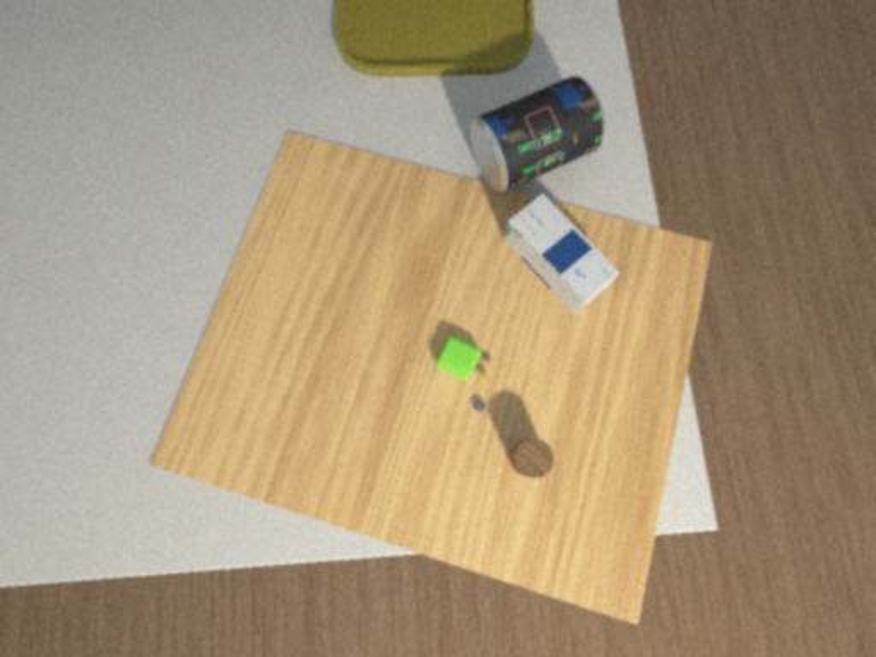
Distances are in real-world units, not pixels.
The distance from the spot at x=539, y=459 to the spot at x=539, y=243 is 18.9 cm.
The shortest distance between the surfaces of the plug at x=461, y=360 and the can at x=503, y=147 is 14.9 cm.
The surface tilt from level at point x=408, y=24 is 0 degrees.
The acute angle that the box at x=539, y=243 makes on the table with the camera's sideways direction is 50 degrees.
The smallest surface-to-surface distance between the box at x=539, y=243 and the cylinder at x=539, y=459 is 12.6 cm.
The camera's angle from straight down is 14 degrees.
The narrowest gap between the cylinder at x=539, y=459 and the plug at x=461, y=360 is 6.1 cm.
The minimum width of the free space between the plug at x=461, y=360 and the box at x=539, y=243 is 9.2 cm.
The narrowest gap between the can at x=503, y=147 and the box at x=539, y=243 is 2.3 cm.
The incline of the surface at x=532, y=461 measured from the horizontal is 0 degrees.
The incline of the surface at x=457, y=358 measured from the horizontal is 1 degree.
